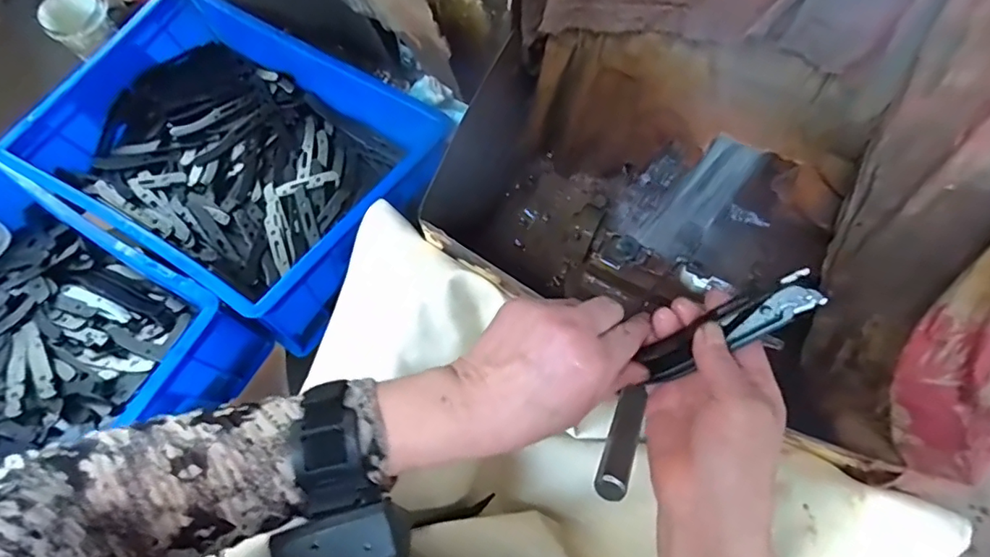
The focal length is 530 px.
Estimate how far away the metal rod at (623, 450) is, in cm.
34.4
